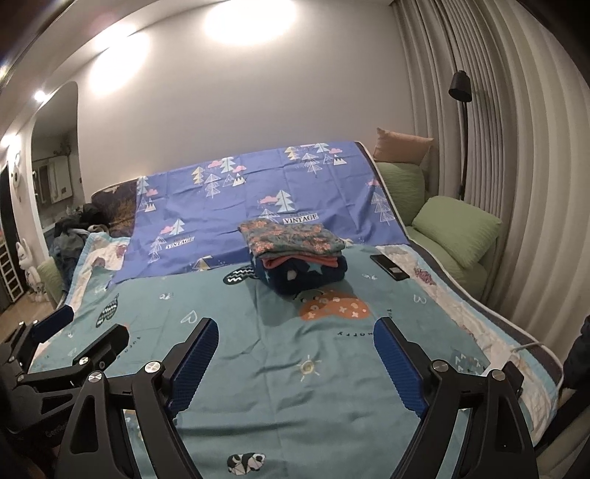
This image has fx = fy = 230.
[INFO] the surface at 147,181 range from camera: 118.7 cm
[INFO] farther object (the surface at 404,325 | the surface at 160,297): The surface at 160,297
[INFO] camera depth of the surface at 258,147: 133.4 cm
[INFO] the surface at 400,104 distance to camera: 125.2 cm
[INFO] depth at the surface at 263,340: 40.7 cm
[INFO] measured depth of the surface at 453,321: 47.0 cm
